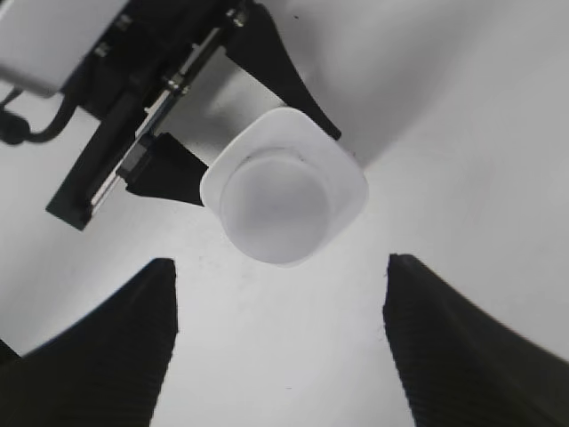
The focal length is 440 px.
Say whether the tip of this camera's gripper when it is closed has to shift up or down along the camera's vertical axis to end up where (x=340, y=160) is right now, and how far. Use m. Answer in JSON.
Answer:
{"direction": "up", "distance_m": 0.038}

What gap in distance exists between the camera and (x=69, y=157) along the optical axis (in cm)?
26.9

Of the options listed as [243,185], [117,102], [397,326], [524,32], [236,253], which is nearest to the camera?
[397,326]

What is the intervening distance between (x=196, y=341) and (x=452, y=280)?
17.1cm

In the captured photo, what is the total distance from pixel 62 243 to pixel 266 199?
8.04 inches

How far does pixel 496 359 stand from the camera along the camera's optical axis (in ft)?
0.235

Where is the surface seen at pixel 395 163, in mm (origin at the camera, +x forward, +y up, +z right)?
(254, 20, 63)

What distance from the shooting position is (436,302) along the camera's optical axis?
0.091 m

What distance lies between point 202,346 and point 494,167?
0.707 feet

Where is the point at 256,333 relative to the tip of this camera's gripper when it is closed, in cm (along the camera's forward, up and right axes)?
(16.7, -6.4, -1.9)

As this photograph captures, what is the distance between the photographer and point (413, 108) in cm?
24.7

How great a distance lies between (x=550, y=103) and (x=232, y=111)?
0.579 feet

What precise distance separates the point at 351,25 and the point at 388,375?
0.707ft

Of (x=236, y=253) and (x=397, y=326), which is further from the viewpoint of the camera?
(x=236, y=253)

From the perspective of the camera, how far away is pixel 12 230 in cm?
28.5

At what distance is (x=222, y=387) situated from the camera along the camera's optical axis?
0.300 metres

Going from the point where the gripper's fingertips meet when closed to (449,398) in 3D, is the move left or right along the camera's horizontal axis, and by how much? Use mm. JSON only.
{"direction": "right", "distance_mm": 31}

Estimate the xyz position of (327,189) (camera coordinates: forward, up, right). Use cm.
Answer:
(13.4, 0.2, 1.3)

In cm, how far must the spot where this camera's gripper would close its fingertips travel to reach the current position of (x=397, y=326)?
3.2

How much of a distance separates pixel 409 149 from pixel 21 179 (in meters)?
0.238

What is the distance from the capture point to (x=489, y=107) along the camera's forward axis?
0.243 m

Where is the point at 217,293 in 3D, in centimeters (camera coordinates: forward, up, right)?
(28.5, -6.3, -4.5)

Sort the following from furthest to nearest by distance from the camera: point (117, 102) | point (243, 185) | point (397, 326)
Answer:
point (117, 102)
point (243, 185)
point (397, 326)

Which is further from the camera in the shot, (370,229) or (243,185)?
(370,229)

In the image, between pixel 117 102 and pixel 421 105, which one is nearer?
pixel 117 102

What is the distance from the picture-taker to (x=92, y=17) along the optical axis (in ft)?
0.374

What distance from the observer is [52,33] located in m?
0.111
